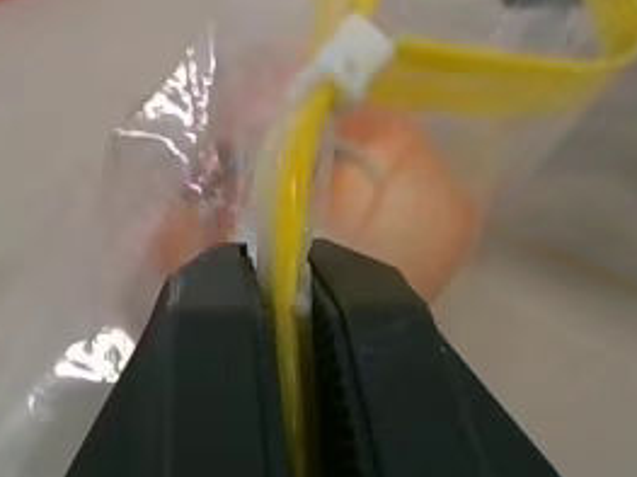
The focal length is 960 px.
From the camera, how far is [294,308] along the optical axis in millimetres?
82

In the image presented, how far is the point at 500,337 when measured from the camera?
22.7 centimetres

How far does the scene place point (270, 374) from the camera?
0.072 m

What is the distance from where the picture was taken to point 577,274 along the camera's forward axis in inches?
9.37

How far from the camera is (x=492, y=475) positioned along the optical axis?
0.067 meters

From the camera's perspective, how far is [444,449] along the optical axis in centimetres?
6.8

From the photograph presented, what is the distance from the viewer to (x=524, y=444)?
0.070 meters

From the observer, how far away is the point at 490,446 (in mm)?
69

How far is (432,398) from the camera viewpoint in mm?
71
